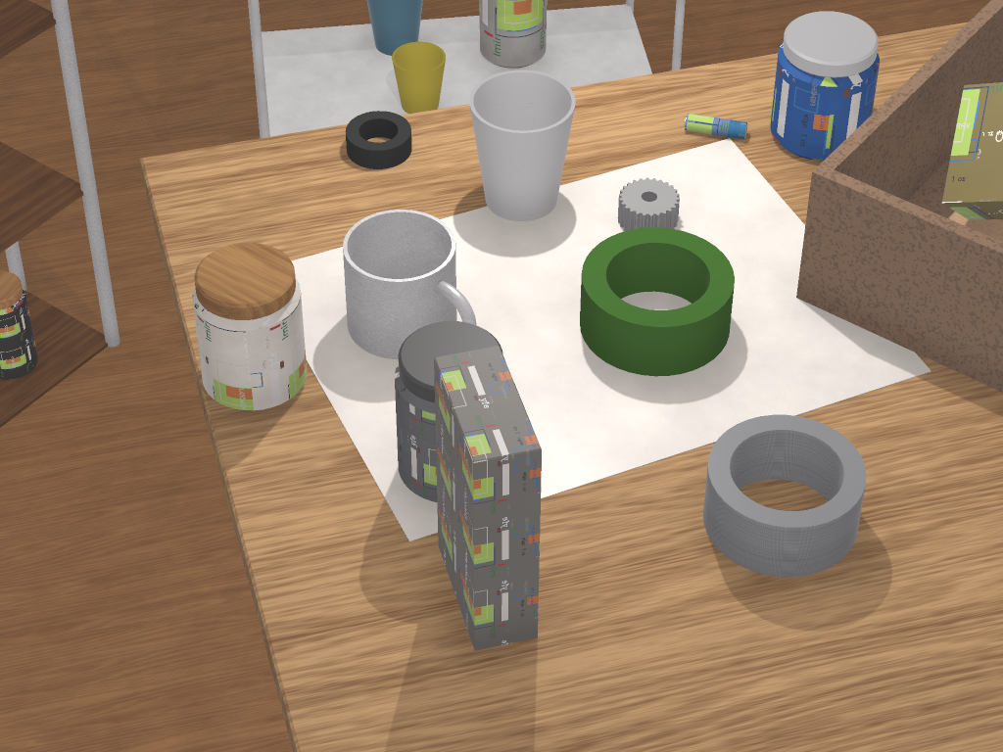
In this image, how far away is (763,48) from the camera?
353.6cm

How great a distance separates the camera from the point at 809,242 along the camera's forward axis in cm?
163.3

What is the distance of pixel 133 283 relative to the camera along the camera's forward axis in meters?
3.11

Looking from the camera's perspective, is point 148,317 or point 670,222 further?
point 148,317

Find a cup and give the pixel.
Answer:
(521,156)

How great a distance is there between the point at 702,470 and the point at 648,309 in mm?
128

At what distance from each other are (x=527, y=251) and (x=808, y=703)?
0.47 metres

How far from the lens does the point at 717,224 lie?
1737 mm

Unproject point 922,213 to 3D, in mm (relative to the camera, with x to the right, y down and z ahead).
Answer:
(295, -114, 1557)

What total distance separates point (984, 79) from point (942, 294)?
11.13 inches

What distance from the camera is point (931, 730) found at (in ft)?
4.52

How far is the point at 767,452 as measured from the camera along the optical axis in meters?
1.52

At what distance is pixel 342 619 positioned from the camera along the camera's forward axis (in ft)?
4.73

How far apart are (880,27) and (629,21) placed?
69.5 cm

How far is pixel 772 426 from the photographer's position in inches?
59.25

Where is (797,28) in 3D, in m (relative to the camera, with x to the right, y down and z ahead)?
(0.235, -0.276, 1.763)

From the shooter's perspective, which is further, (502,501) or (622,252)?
(622,252)

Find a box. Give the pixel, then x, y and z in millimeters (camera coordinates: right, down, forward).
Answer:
(488, 496), at (-8, 72, 1327)
